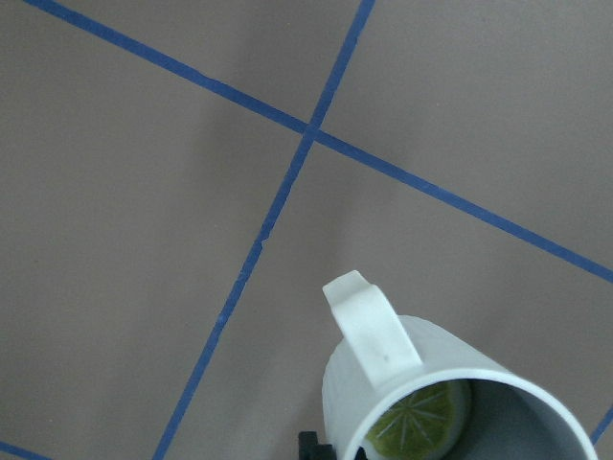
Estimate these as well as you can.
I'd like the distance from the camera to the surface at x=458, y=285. around 40.5 cm
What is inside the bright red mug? The mug is white, with something yellowish-green inside.
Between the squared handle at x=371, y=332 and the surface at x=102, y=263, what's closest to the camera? the squared handle at x=371, y=332
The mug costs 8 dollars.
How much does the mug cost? The mug costs 8 dollars.
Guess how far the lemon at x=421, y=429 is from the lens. around 20.6 cm
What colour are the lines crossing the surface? Blue
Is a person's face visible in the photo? No
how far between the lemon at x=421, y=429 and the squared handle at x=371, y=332 around 8.3 cm
